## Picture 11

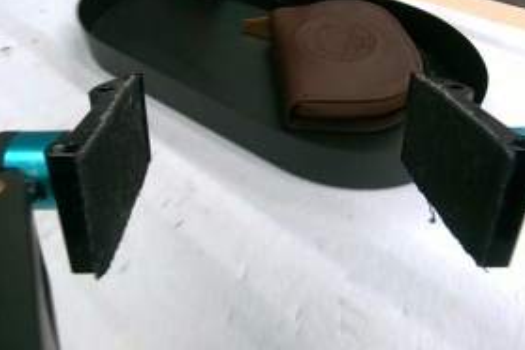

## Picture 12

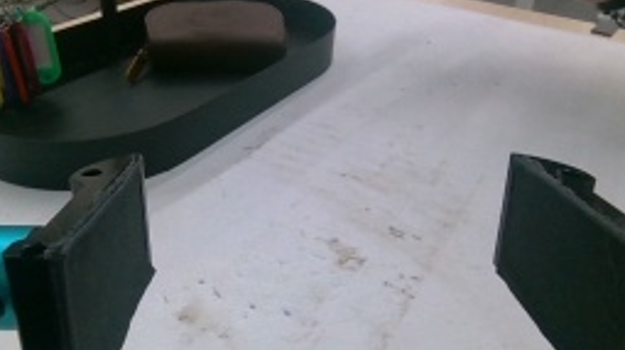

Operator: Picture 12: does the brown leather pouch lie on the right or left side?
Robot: Left
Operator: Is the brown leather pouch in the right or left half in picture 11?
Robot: Right
